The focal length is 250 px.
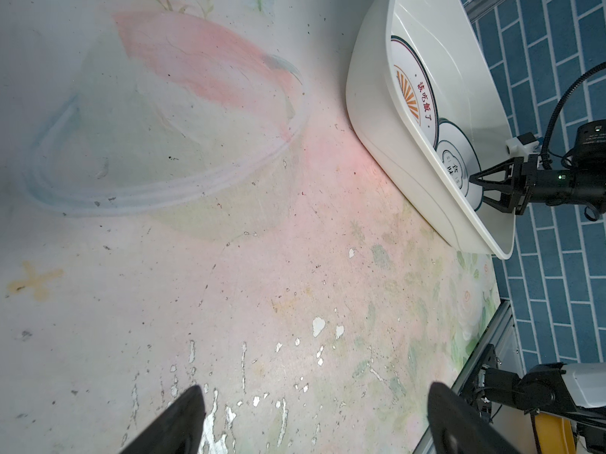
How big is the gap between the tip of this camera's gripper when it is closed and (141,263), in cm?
16.6

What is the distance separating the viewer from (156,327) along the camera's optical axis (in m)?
0.20

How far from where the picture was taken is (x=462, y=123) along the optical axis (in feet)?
1.88

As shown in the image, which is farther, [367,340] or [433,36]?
[433,36]

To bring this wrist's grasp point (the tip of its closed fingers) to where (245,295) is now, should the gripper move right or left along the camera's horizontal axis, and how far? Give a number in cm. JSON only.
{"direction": "left", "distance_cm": 5.9}

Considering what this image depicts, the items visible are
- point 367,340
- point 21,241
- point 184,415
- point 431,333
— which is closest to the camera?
point 184,415

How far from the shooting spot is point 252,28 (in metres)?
0.28

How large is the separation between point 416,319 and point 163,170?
40.4 cm

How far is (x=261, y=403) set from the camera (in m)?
0.23

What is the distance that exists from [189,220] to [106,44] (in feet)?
0.43

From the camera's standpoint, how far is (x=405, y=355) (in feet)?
1.24

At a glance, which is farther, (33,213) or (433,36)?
(433,36)

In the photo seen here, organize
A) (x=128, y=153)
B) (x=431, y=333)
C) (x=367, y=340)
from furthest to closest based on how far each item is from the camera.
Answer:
(x=431, y=333) > (x=367, y=340) > (x=128, y=153)

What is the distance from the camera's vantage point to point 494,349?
578 millimetres

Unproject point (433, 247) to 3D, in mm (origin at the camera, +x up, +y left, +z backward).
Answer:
(-39, -246, -465)

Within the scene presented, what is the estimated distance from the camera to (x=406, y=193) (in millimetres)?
400

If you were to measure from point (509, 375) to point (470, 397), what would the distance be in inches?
3.66

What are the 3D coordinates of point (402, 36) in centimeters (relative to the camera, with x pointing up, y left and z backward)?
(31.0, -17.5, -45.3)

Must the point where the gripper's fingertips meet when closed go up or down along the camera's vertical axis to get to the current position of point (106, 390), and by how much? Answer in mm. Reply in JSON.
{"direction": "down", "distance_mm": 48}

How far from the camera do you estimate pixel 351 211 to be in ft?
1.12

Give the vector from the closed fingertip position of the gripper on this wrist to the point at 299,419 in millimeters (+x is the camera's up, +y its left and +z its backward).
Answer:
(-132, 9, -164)

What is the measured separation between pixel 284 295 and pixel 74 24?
25.2 cm

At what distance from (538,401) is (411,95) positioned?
0.56 metres

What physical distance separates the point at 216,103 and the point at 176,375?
22.1 cm

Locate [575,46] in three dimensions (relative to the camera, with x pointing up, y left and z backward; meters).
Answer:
(0.357, -0.578, -0.532)

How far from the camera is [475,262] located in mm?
587

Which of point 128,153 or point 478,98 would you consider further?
point 478,98
